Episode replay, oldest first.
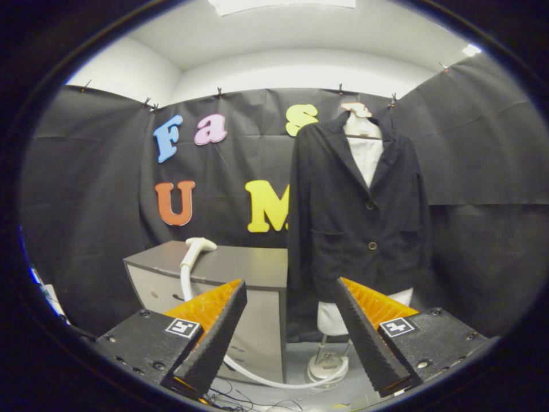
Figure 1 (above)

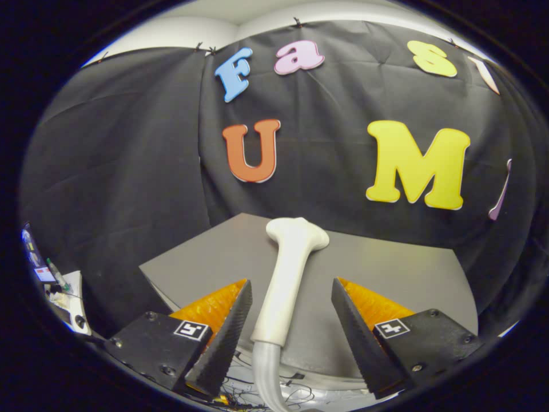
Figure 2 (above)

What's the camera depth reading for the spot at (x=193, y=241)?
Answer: around 35.8 cm
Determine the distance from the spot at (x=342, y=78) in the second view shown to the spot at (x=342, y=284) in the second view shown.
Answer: around 72.8 cm
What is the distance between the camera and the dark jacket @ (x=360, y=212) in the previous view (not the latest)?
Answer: around 47.5 cm
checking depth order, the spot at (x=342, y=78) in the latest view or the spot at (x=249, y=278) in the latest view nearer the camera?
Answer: the spot at (x=249, y=278) in the latest view
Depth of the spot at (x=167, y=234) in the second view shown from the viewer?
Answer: around 80.9 cm
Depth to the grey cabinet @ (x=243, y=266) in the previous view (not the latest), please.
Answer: around 52.1 cm
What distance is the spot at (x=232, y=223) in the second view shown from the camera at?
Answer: around 44.7 cm
